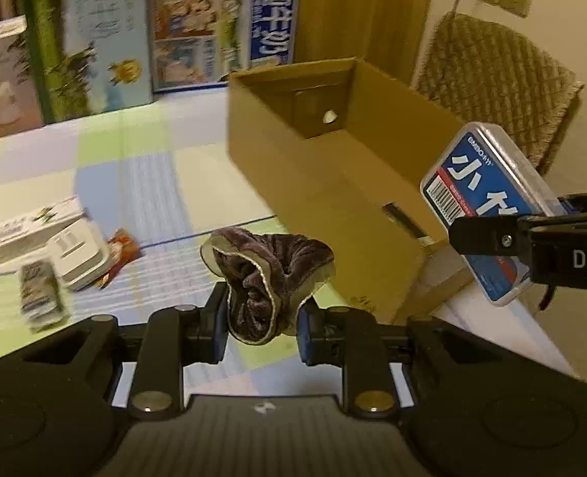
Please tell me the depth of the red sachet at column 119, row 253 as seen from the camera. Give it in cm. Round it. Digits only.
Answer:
37
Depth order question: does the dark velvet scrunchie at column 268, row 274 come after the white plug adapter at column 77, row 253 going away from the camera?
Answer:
no
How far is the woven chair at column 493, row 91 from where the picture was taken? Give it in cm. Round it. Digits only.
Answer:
74
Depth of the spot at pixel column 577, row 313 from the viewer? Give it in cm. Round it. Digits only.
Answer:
74
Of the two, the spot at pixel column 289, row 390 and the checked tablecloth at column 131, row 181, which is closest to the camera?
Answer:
spot at pixel column 289, row 390
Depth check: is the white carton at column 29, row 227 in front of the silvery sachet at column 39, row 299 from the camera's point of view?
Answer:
no
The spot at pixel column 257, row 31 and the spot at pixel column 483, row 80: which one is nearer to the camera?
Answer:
spot at pixel column 257, row 31
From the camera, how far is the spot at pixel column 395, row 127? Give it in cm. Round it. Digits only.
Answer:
52
